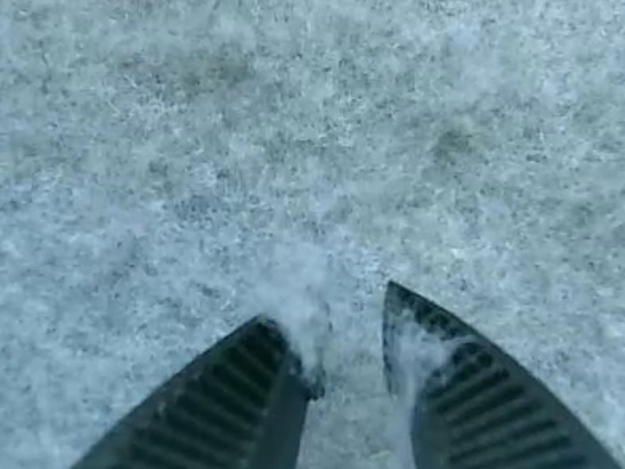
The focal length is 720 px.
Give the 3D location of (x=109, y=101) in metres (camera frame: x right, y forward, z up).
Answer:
(-0.039, 0.140, 0.026)

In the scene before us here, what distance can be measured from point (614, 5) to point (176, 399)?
0.104 metres

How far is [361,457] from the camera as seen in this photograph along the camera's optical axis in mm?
134

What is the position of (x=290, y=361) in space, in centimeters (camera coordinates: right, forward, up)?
(-0.3, 11.6, -2.0)

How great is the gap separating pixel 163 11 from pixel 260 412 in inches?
3.19

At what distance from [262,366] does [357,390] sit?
3.0cm

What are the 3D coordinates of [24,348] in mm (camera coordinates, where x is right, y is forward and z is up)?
(-54, 140, -21)

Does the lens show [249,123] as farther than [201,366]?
Yes

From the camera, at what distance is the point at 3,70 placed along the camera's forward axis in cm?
14.3

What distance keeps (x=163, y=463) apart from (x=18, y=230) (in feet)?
0.236

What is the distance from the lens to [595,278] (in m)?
0.130

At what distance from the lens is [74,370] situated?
0.139 m

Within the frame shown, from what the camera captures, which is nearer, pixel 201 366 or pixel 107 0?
pixel 201 366

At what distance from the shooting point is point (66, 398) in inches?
5.48

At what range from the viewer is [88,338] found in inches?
5.48

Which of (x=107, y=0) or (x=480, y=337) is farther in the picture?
(x=107, y=0)

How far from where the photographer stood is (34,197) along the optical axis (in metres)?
0.141

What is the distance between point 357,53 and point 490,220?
1.59 inches

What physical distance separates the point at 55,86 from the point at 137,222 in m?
0.031

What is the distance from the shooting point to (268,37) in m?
0.137

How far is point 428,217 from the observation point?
133mm
